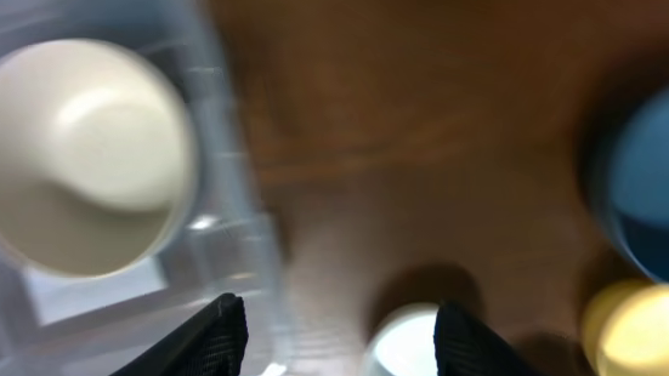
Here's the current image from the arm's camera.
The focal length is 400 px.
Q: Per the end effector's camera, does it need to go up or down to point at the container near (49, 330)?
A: down
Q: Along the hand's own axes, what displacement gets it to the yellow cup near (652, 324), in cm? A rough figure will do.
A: 30 centimeters right, 20 centimeters down, 21 centimeters forward
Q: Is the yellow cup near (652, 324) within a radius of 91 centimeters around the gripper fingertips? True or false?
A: true
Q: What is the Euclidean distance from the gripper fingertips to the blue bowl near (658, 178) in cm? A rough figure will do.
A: 39 centimeters
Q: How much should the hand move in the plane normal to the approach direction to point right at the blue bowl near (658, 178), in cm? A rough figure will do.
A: 29 centimeters right, 7 centimeters down
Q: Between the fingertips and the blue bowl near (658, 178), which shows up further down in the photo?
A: the fingertips
